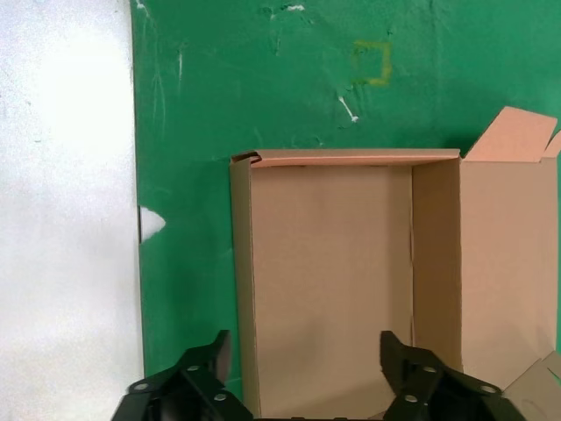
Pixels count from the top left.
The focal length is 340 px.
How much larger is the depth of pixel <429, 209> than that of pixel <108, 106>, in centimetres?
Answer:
approx. 8.4 cm
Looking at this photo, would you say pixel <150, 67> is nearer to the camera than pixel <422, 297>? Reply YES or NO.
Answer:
YES
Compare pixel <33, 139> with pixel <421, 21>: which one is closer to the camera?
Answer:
pixel <33, 139>
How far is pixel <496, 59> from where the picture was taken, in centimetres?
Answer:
approx. 35.4 cm
